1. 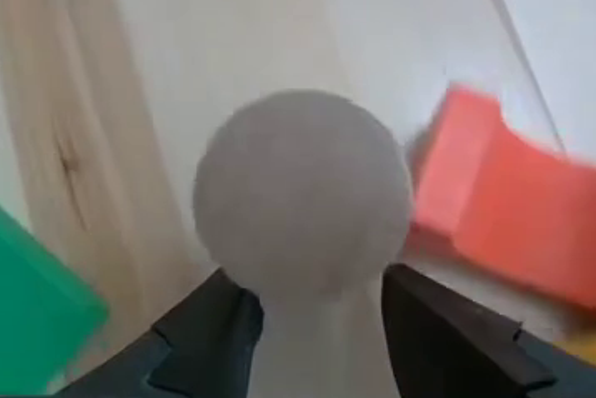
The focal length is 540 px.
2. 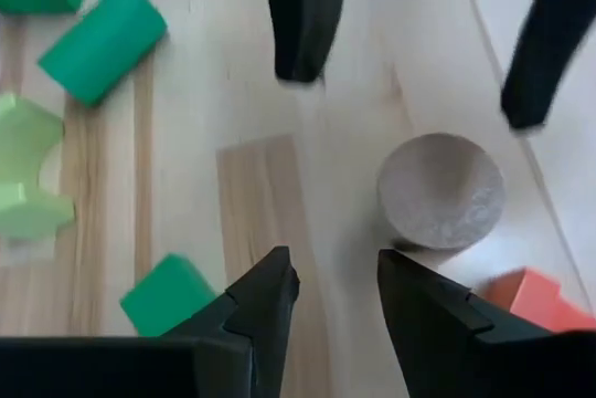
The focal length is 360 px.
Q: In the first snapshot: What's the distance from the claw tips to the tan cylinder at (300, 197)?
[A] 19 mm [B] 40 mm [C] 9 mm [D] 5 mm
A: B
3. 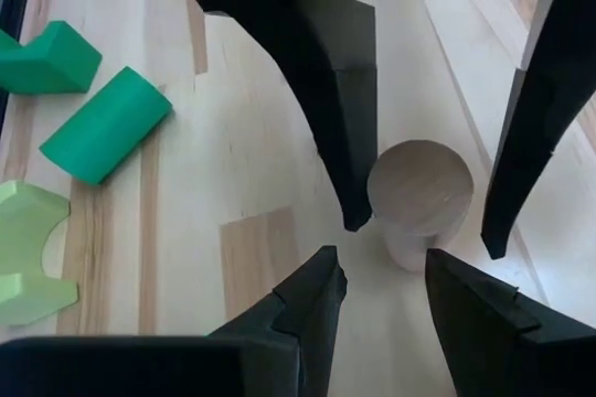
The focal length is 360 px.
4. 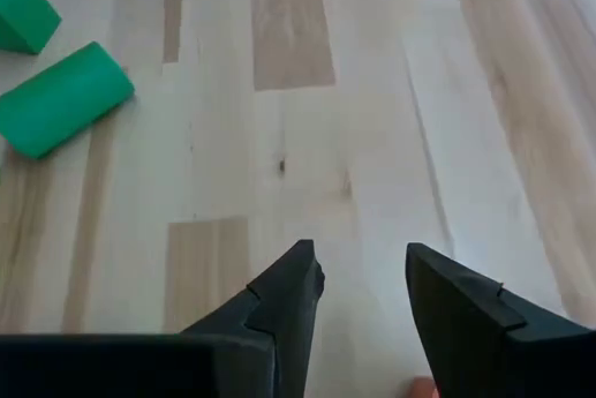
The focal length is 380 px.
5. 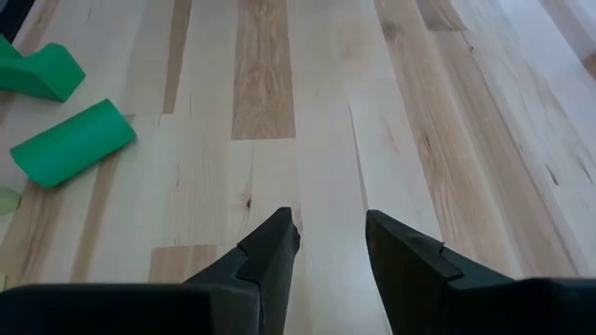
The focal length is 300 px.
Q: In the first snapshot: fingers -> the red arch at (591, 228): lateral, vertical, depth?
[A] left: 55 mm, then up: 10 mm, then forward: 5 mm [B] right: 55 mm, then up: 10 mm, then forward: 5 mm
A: B
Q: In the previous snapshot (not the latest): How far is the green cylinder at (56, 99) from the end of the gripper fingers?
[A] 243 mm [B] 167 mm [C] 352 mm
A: B
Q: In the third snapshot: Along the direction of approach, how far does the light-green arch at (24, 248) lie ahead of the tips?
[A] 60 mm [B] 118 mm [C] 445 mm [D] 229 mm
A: A
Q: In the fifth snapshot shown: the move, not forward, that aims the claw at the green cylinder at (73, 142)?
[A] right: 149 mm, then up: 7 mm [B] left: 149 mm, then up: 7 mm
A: B
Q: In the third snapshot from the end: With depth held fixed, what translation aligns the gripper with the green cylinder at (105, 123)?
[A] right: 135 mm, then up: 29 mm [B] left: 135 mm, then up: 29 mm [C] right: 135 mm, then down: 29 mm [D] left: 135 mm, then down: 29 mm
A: B
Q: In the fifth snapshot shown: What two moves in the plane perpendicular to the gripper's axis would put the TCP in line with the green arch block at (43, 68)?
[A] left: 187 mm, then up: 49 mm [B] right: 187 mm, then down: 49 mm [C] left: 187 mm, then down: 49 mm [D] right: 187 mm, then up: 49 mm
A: A
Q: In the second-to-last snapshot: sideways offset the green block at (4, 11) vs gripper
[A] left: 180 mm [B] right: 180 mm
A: A
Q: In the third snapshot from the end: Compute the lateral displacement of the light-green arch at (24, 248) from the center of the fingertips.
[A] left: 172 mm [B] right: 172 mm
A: A
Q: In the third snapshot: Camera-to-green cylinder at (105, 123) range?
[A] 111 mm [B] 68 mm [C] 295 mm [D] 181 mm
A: D
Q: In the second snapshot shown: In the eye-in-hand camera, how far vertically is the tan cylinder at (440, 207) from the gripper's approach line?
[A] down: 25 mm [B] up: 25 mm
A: B
